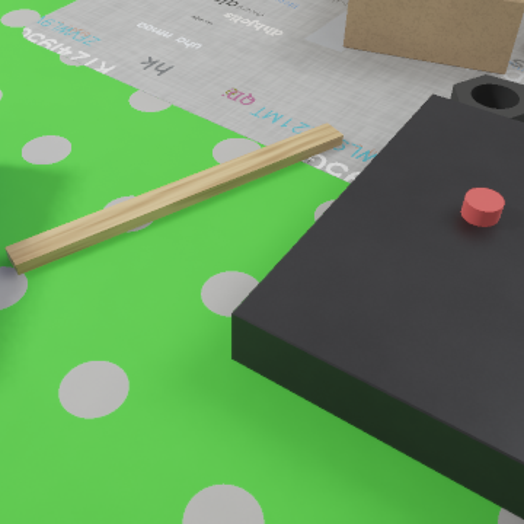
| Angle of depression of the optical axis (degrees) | 44 deg |
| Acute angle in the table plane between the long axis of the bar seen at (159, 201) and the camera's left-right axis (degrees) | 34 deg |
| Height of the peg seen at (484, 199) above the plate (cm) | 0.7 cm |
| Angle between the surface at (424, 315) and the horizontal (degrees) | 0 deg |
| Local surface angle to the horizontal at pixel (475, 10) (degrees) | 90 deg |
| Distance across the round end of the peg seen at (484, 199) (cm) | 1.3 cm |
